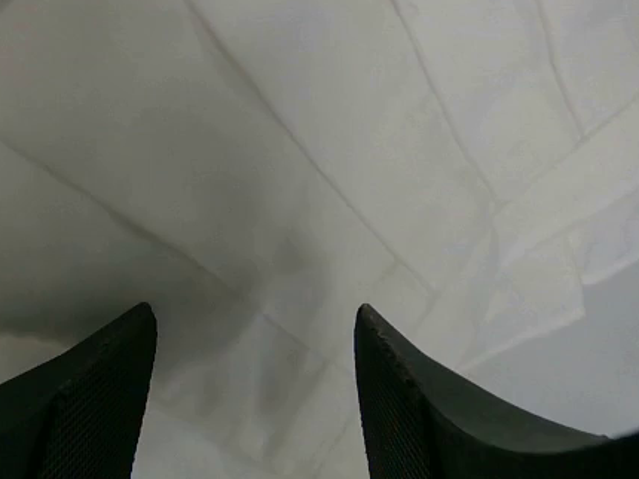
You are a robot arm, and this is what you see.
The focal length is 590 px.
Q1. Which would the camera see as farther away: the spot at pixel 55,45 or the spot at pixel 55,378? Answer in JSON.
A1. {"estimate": "spot at pixel 55,45"}

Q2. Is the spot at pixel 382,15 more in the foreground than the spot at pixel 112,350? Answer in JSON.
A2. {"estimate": false}

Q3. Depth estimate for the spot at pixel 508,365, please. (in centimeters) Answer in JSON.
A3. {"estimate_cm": 25.2}

